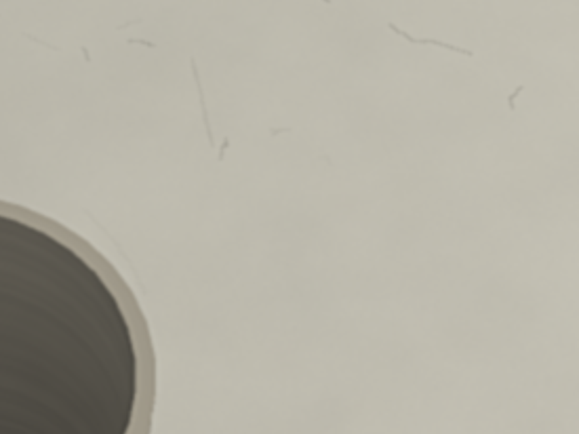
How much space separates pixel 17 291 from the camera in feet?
1.182

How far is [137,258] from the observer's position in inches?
18.78

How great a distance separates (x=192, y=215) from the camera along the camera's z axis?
485 millimetres

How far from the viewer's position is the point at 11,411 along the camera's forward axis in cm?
38.4

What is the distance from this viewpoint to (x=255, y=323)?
46.7 cm
